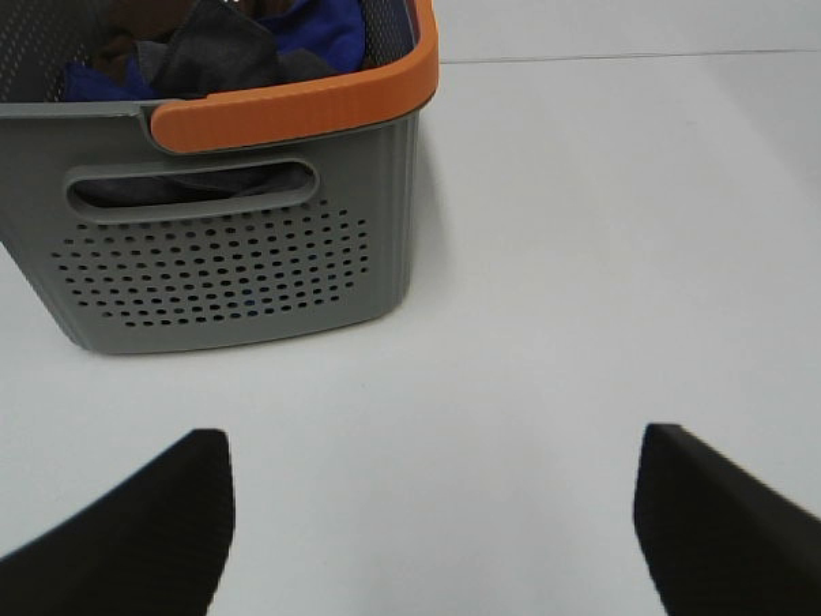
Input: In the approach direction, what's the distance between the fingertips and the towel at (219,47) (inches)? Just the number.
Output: 14.7
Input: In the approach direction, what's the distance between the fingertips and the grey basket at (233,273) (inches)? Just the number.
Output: 10.5
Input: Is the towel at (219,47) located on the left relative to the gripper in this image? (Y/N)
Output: Y
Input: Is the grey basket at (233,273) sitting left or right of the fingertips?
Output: left
